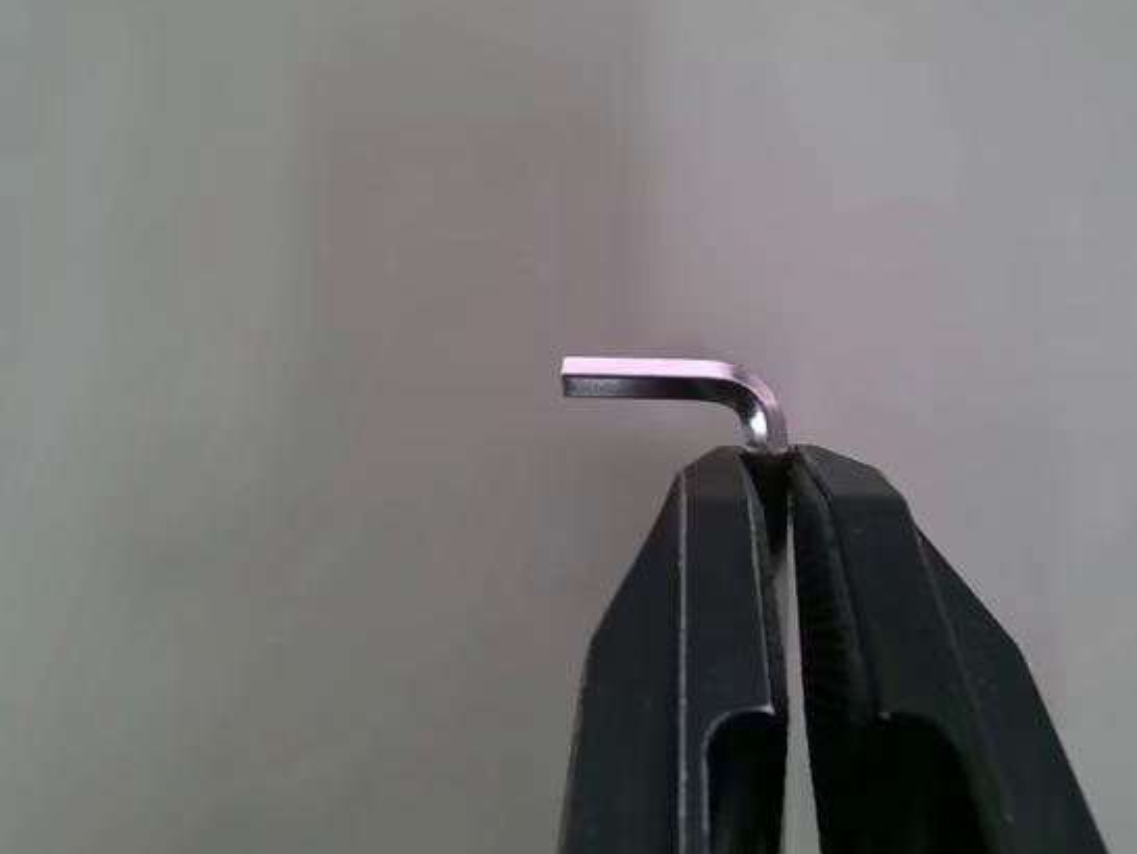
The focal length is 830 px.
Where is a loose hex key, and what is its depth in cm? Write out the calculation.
Position in the image: (657, 378)
Endpoints: (566, 356), (783, 418)
Size in pixels = √((783 − 566)² + (418 − 356)²) = 226 px
True size ≈ 2.6 cm
Distance = focal length × true size / size in pixels = 830 × 2.6 / 226 = 9.5 cm
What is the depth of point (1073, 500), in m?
0.110
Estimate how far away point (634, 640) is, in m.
0.064
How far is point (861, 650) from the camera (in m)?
0.063
